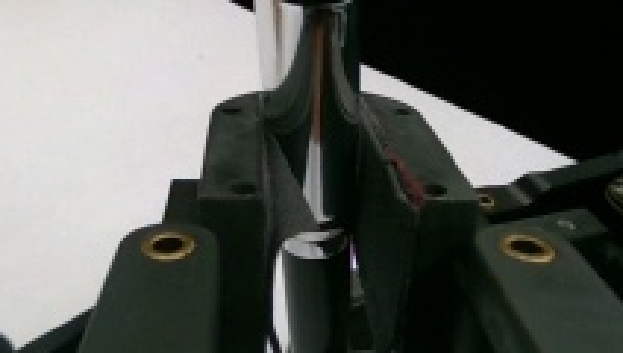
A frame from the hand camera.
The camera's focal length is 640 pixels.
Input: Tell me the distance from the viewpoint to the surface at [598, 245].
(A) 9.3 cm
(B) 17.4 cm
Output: B
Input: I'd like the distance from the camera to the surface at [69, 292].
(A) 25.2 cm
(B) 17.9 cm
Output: A
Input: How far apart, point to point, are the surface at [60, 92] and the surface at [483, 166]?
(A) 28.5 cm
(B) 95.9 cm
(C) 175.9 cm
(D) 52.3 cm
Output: A
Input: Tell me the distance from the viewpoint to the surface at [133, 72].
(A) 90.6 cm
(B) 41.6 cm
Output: B
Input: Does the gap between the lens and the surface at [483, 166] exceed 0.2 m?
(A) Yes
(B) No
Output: A
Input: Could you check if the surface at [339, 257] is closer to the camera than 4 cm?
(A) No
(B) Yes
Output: A
